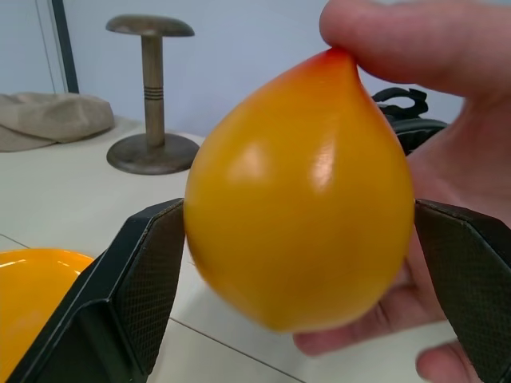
**Question:** How far should the jaws open to grab the fruit near 299,192?
Options: 6.8 centimeters | 26.2 centimeters | 13.3 centimeters
**Answer:** 6.8 centimeters

